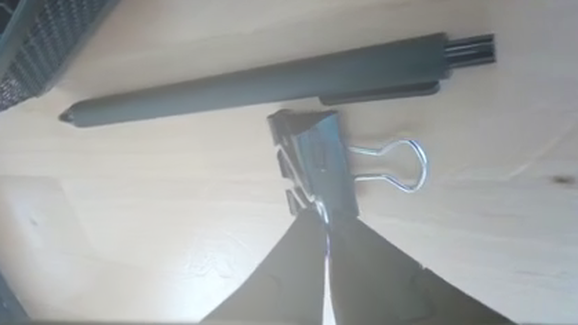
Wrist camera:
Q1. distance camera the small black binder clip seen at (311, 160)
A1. 4.7 in

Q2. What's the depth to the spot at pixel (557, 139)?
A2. 4.1 in

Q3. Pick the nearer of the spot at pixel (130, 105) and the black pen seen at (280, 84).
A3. the black pen seen at (280, 84)

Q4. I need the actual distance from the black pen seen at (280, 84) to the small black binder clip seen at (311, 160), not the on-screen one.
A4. 0.9 in

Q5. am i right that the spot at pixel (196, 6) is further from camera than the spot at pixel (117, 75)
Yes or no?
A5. no

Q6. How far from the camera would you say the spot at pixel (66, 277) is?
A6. 9.5 in

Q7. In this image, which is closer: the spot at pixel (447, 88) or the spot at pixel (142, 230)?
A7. the spot at pixel (447, 88)

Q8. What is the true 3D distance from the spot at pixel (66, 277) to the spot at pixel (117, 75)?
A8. 5.7 in

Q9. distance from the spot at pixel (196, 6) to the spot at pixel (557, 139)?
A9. 3.9 in

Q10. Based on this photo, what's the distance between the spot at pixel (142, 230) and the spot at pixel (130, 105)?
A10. 2.5 in

